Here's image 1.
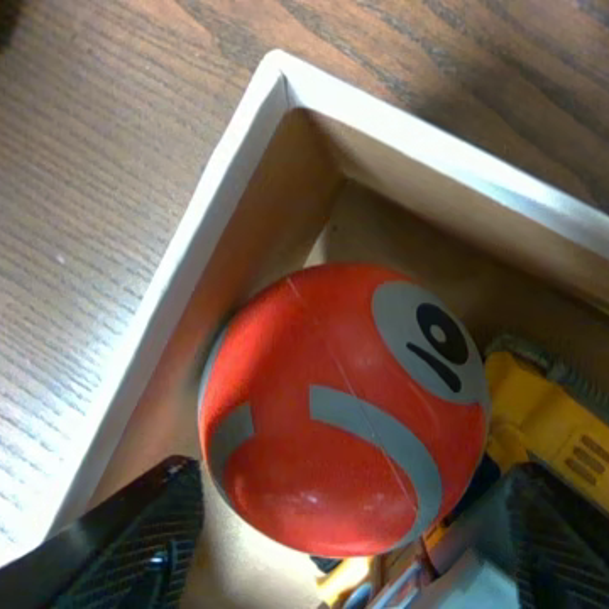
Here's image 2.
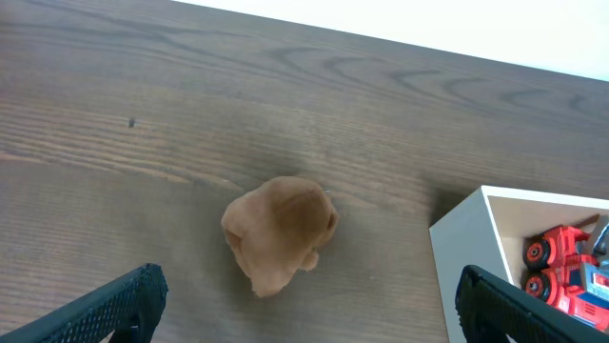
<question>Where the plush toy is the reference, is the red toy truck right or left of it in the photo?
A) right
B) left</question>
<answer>A</answer>
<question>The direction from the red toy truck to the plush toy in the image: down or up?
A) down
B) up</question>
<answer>B</answer>
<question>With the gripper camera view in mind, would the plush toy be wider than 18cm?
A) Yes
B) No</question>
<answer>B</answer>
